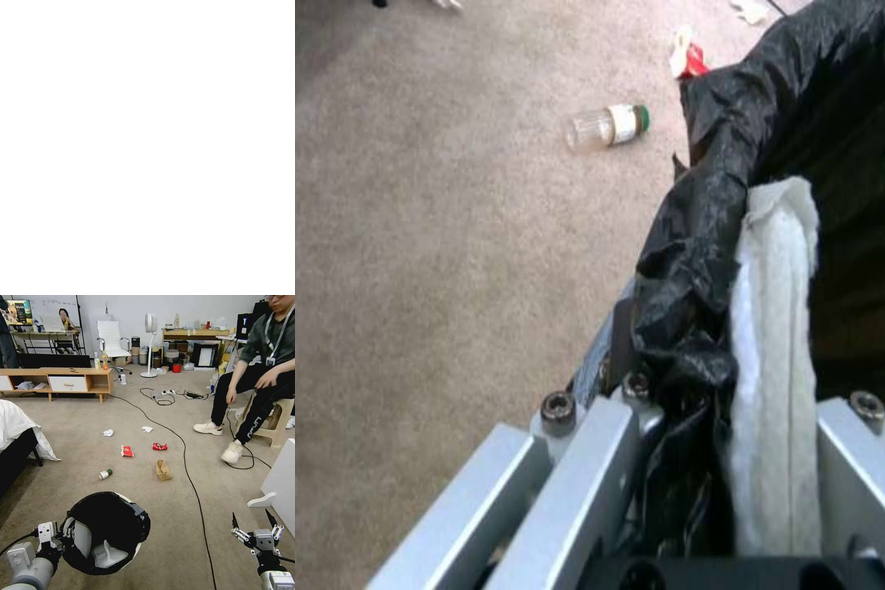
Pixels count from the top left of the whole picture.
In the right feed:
Length of the small bottle @ (x=607, y=126) (longest side)?
1. 28.5 centimeters
2. 16.5 centimeters

2

depth from camera for the small bottle @ (x=607, y=126)
1. 48.1 centimeters
2. 73.5 centimeters
3. 112.5 centimeters

2

